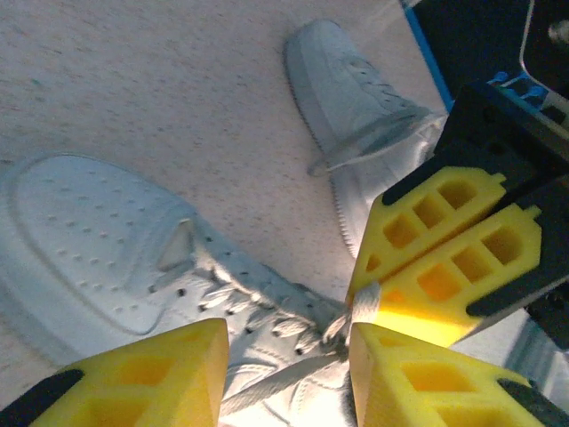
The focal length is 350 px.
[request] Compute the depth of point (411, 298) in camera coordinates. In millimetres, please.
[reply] 109
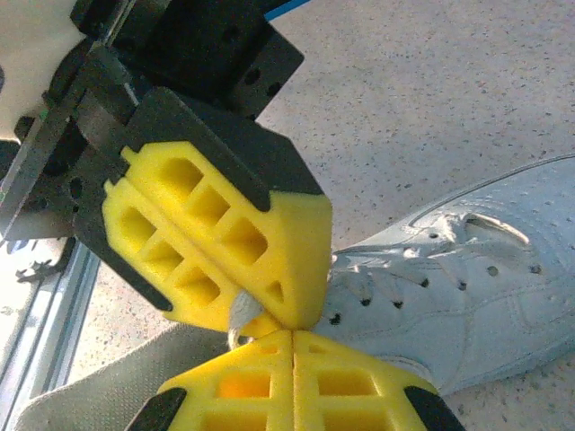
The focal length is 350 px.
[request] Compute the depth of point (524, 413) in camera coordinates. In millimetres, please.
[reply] 158
